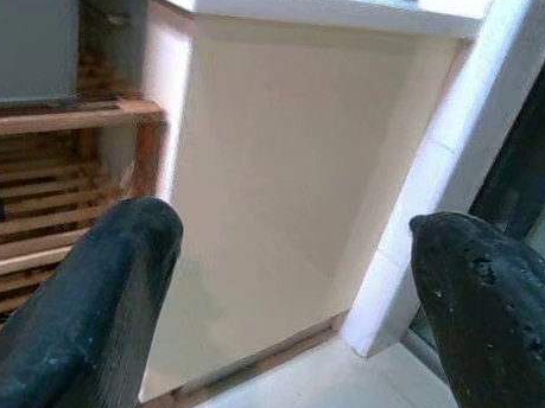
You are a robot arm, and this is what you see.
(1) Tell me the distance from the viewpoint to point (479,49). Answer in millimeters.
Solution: 846 millimeters
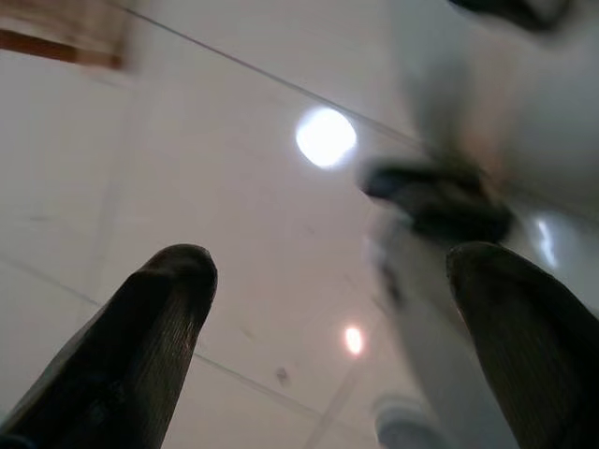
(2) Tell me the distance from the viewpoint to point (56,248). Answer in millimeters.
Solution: 876 millimeters
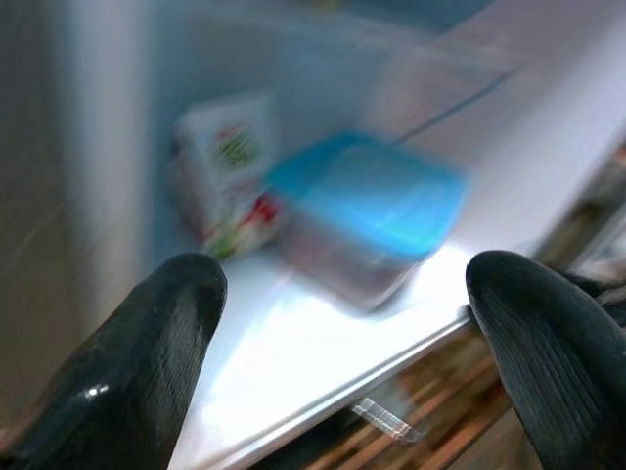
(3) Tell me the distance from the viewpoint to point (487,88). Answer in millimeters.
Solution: 395 millimeters
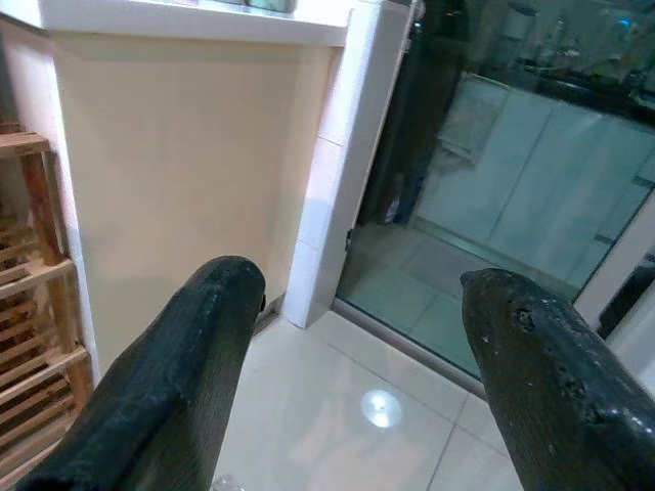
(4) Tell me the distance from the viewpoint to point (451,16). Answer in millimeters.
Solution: 992 millimeters
